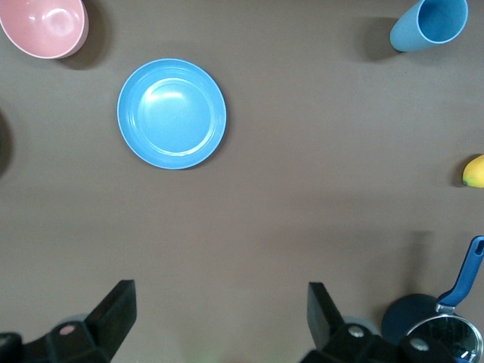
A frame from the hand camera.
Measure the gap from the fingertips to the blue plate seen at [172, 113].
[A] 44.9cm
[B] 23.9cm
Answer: [A] 44.9cm
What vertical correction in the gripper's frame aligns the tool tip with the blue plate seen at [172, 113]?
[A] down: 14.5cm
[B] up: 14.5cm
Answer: [B] up: 14.5cm
